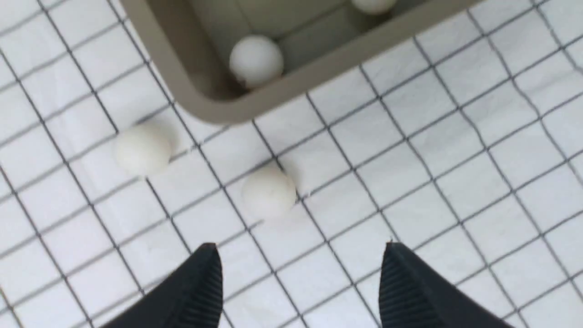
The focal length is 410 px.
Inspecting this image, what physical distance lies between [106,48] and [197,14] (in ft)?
0.256

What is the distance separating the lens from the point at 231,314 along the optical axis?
0.318 metres

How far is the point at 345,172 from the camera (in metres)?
0.321

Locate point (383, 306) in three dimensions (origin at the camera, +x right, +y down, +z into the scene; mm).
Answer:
(25, 38, 114)

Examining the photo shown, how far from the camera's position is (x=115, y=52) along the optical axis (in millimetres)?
330

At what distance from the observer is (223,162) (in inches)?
12.72

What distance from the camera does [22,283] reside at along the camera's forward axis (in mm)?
323

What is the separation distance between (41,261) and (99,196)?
6.8 centimetres

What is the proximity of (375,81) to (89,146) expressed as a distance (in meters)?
0.231

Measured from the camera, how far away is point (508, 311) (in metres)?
0.315

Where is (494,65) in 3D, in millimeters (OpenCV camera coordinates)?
(156, -81, 322)

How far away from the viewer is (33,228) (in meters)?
0.324

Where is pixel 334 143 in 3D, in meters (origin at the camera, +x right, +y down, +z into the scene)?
(0.032, -0.020, 0.322)

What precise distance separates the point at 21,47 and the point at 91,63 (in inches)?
2.34

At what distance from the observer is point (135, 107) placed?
1.073 feet

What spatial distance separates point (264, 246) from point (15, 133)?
0.714 ft

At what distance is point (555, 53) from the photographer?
0.322 m

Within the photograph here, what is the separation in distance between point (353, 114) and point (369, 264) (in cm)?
11.8
